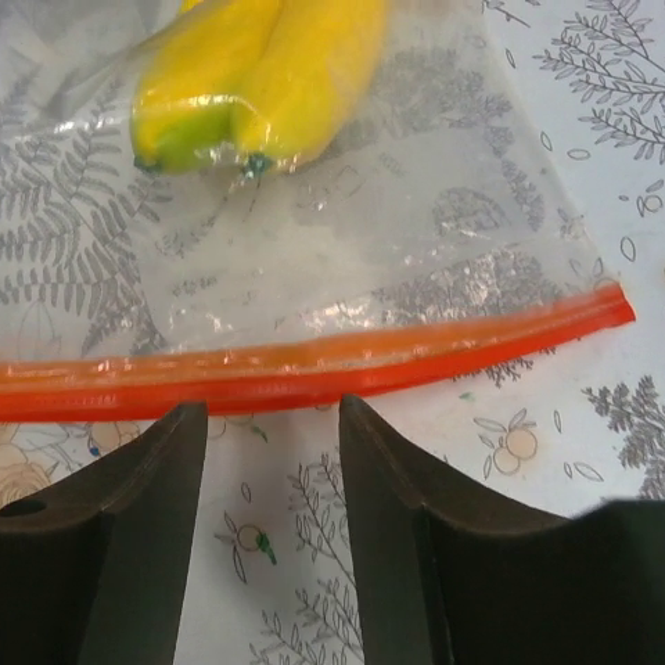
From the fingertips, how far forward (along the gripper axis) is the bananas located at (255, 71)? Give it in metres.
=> About 0.076 metres, forward only.
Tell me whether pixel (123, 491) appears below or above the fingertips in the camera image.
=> In the camera image, pixel (123, 491) is below the fingertips.
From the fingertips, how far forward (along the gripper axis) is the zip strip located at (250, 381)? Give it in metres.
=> About 0.021 metres, forward only.
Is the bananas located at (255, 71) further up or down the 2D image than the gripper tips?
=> The bananas located at (255, 71) is further up in the 2D image.
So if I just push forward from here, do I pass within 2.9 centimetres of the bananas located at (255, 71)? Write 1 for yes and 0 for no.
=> 0
